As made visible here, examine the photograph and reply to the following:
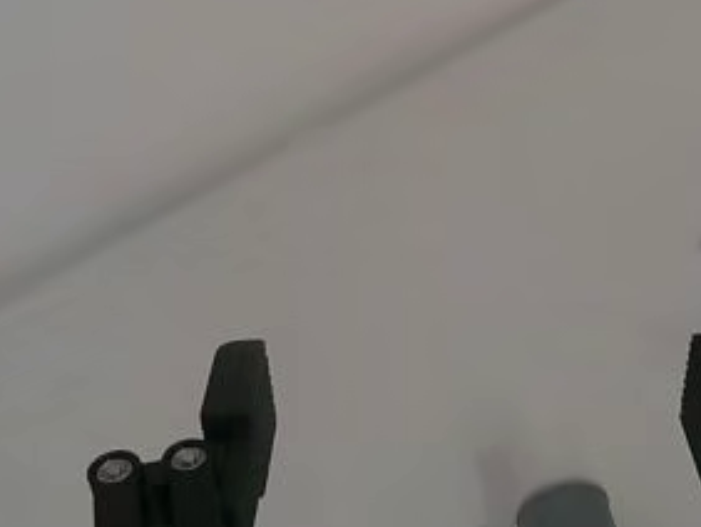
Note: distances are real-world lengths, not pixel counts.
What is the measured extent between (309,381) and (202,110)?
0.127 m

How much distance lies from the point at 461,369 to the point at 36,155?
164 mm

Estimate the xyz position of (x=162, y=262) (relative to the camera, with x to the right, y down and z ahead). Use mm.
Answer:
(-66, -1, 358)

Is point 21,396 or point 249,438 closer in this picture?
point 249,438

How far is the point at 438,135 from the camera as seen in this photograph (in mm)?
393

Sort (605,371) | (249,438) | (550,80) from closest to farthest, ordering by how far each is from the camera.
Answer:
(249,438) → (605,371) → (550,80)

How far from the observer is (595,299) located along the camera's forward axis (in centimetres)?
31.3

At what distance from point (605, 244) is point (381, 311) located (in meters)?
0.081

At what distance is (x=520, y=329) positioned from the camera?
307 mm

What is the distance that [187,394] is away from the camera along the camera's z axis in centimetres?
30.7

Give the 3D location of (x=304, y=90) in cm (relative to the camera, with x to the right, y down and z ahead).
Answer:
(-1.8, -7.0, 40.0)

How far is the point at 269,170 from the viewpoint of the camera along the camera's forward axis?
39.3 cm

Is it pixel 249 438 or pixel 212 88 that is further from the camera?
pixel 212 88

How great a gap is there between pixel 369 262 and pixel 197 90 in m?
0.095

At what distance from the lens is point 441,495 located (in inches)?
10.44

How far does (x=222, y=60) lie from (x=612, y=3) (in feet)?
0.652

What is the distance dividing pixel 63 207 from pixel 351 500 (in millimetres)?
163

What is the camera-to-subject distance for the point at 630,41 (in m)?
0.430

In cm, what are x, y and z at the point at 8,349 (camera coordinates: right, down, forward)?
(-11.2, 2.8, 33.5)

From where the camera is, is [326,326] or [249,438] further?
[326,326]

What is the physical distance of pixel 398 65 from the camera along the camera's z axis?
1.392 ft

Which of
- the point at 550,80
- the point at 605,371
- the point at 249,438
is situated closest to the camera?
the point at 249,438

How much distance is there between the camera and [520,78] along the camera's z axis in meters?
0.417
